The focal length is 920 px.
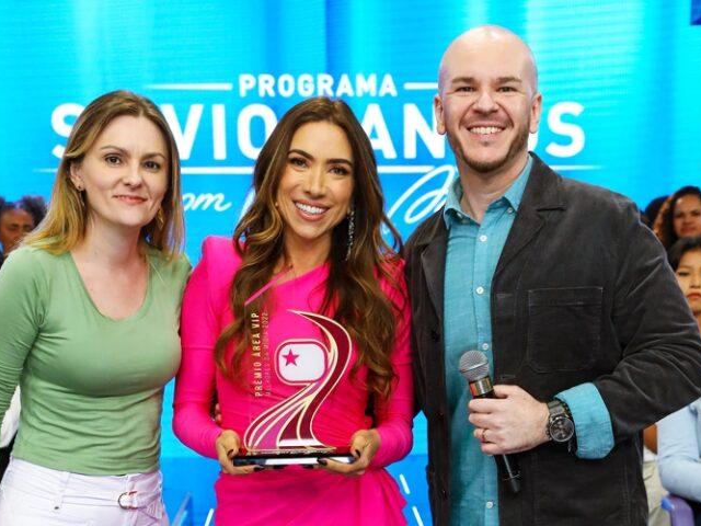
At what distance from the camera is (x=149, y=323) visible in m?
2.25

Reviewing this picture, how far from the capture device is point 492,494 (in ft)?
6.95

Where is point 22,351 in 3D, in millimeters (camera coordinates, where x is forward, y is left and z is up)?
(2138, 770, -207)

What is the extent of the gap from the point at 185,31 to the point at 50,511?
4.02m

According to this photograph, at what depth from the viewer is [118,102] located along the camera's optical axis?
89.1 inches

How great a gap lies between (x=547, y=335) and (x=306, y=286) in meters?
0.62

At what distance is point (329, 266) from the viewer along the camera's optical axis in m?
2.39

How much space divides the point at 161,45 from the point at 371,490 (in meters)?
3.99

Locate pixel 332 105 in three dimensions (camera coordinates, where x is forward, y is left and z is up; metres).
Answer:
(2.35, 0.05, 0.40)

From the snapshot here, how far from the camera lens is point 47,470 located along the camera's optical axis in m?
2.13

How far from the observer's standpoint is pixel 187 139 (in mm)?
5566

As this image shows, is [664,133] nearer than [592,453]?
No

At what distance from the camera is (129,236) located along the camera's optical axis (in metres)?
2.31

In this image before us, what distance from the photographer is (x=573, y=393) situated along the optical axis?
6.53ft

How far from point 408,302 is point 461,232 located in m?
0.24

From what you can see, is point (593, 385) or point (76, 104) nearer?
point (593, 385)

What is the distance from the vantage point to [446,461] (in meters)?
2.16

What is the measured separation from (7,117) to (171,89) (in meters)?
1.02

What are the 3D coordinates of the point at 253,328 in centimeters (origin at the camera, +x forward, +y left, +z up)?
(227, 24, -16)

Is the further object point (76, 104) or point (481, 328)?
point (76, 104)

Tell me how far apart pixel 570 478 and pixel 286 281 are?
0.84 meters
